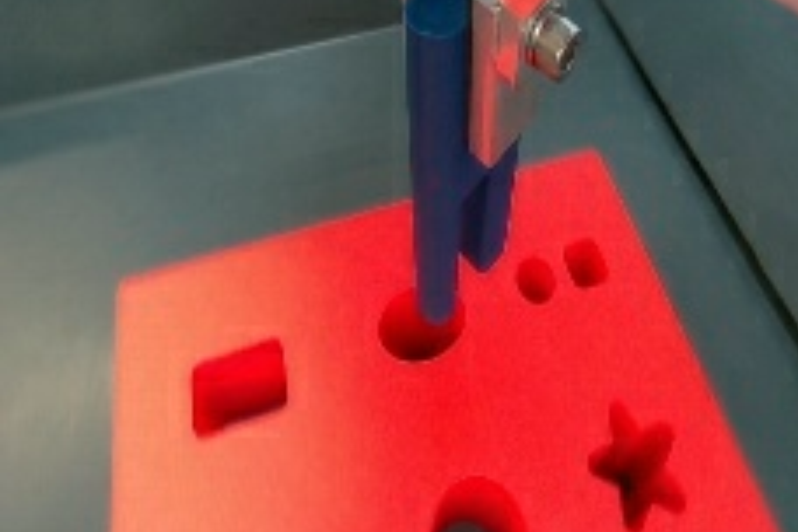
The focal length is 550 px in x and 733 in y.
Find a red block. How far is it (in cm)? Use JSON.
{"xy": [285, 456], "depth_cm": 20.1}
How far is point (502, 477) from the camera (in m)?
0.203
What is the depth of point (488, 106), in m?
0.132
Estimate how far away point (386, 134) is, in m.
0.343
